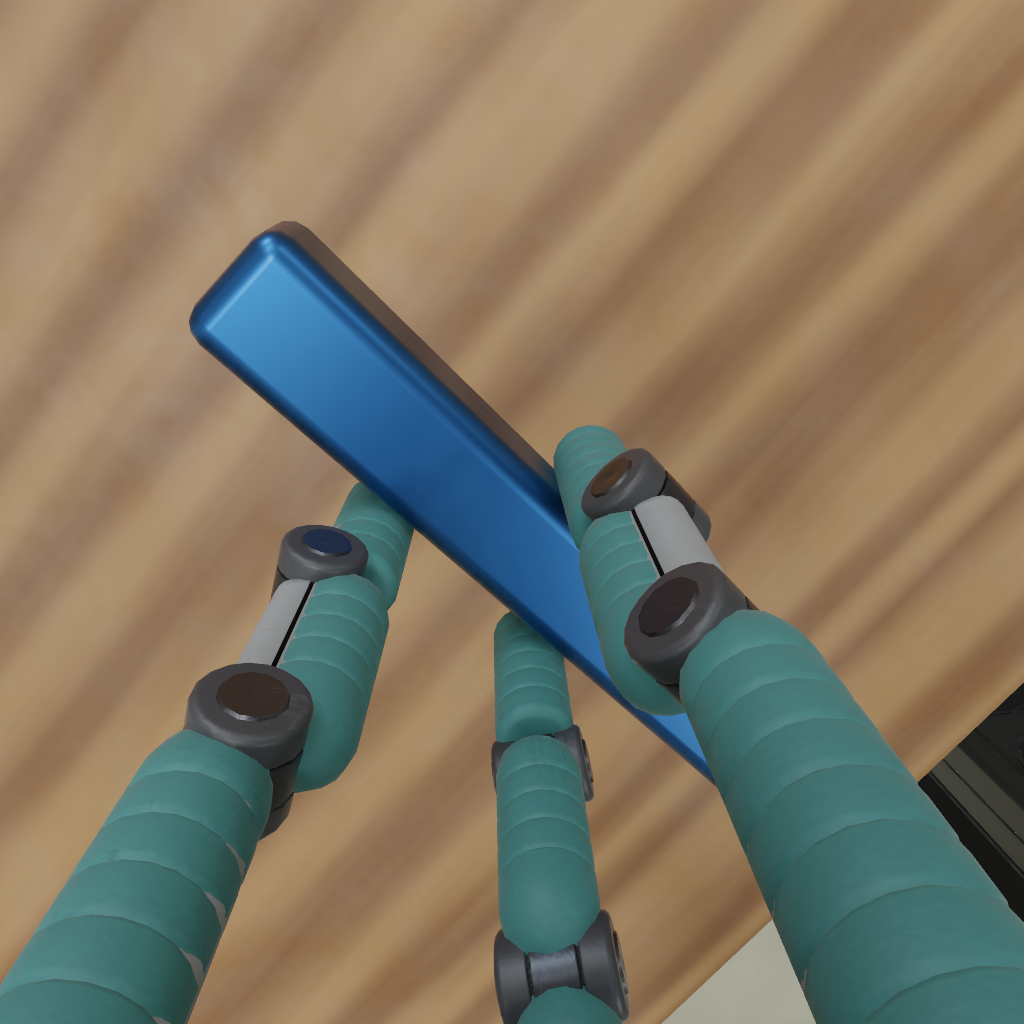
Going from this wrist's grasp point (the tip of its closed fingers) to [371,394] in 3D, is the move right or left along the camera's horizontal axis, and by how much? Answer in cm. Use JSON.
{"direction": "left", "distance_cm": 2.3}

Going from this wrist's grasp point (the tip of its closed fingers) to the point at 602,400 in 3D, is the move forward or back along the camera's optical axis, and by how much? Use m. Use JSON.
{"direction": "forward", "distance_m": 0.158}

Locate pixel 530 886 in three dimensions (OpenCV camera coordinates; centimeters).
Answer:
(0.3, 5.6, 11.8)

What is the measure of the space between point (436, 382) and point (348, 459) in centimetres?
2.2

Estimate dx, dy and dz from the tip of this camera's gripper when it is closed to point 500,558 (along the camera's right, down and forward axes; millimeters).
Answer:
(0, -1, -7)

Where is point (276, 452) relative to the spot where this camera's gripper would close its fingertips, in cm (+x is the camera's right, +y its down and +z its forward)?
(-9.4, -3.5, 15.6)

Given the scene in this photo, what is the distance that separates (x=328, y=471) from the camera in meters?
0.33

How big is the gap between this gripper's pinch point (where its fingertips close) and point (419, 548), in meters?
0.18

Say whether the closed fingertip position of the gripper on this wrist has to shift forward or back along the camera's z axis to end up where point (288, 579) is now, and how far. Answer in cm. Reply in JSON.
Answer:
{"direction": "back", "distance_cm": 3.5}

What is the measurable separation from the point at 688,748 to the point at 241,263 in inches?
5.56

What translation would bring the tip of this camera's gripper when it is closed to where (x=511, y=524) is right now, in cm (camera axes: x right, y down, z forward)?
(0.2, -0.8, -1.1)

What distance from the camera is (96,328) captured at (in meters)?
0.30

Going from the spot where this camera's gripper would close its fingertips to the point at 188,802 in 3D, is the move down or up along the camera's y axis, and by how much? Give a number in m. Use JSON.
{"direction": "down", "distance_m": 0.019}

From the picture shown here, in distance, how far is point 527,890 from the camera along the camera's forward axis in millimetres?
118

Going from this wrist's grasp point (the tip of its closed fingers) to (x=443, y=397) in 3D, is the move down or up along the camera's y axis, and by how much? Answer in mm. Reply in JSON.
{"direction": "up", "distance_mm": 32}

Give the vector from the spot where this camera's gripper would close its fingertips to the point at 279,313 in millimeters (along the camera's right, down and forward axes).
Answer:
(-38, -45, -31)

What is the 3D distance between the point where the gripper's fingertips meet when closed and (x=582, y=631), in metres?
0.02

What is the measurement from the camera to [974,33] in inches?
11.47

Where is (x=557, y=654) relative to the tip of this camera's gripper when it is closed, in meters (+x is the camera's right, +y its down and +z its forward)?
(0.013, 0.021, 0.007)
